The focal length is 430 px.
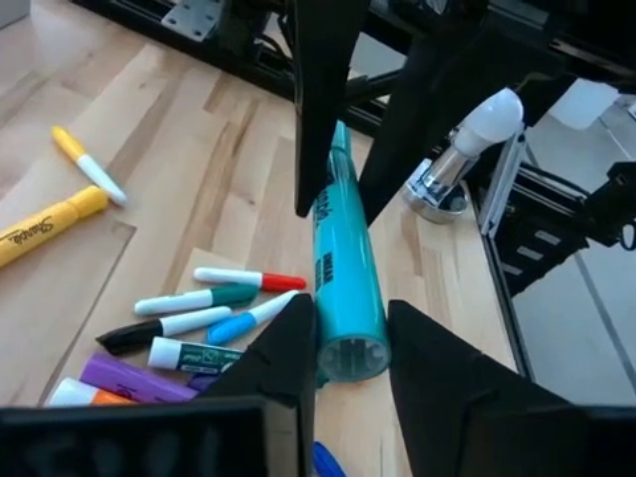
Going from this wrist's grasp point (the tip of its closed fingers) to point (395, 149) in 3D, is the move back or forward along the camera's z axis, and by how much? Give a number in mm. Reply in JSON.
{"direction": "forward", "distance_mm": 29}

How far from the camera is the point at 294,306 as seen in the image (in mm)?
100

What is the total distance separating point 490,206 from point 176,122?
0.386 metres

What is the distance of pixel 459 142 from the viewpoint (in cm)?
47.7

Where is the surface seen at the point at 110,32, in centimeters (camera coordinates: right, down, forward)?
(-23.0, -22.9, 47.4)

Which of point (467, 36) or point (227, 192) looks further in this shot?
point (227, 192)

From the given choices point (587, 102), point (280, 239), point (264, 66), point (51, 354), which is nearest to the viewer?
point (51, 354)

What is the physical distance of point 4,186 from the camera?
11.82 inches

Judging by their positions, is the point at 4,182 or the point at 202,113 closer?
the point at 4,182

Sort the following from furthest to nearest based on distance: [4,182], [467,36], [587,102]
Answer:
[587,102], [4,182], [467,36]

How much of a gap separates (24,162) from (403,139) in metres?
0.309

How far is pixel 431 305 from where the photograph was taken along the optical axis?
412 mm

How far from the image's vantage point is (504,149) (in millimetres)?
551

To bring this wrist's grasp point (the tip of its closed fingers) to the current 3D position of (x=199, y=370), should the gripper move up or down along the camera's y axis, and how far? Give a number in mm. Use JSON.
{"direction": "down", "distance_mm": 62}

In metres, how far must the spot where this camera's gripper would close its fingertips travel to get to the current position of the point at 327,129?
0.059

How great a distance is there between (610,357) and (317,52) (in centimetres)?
238.8

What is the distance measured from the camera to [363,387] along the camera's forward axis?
319mm

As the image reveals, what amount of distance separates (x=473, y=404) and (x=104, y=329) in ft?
0.854

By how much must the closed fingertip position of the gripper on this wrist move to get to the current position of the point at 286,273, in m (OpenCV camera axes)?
(-0.036, 0.009, 0.250)

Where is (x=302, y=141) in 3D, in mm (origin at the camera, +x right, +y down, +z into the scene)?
(-5, -30, 135)

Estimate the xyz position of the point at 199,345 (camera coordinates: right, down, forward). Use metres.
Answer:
(-0.075, 0.068, 0.270)

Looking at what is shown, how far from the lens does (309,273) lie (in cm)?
37.1

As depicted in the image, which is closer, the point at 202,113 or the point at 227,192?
the point at 227,192

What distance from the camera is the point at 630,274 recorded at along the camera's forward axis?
2618mm

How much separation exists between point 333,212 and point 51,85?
0.374 metres

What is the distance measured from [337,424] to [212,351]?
100mm

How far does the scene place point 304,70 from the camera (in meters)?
0.124
